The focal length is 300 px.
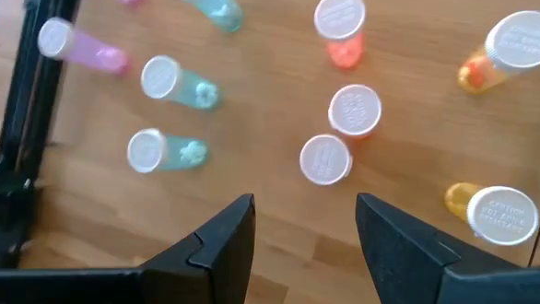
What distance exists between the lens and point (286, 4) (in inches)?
9.00

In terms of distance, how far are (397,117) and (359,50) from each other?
5.3 centimetres

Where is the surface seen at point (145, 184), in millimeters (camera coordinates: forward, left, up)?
(443, 182, -48)

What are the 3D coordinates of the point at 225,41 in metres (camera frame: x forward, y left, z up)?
(0.245, 0.036, 0.090)

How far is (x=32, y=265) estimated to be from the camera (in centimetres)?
50.6

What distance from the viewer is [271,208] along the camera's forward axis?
0.749 feet

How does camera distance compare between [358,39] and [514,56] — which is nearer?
[514,56]

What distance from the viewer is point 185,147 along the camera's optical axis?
0.744ft

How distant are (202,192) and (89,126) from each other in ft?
0.436

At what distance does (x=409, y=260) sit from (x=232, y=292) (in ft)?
0.142

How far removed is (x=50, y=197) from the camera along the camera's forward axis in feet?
1.635

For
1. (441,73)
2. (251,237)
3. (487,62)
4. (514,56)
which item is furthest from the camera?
(441,73)

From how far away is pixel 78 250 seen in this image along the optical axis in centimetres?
47.7

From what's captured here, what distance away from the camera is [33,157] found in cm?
50.1

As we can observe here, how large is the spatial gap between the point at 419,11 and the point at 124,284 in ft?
0.758

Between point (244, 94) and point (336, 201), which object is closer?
point (336, 201)

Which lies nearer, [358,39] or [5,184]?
[358,39]

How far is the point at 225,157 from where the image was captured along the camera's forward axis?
0.792 feet

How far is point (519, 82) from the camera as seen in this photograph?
0.179 metres

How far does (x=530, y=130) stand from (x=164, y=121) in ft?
0.874

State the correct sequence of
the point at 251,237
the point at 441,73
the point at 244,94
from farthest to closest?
the point at 244,94
the point at 441,73
the point at 251,237

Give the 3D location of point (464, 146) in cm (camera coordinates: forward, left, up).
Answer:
(18.9, -12.7, 0.3)

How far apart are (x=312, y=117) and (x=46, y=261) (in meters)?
0.524
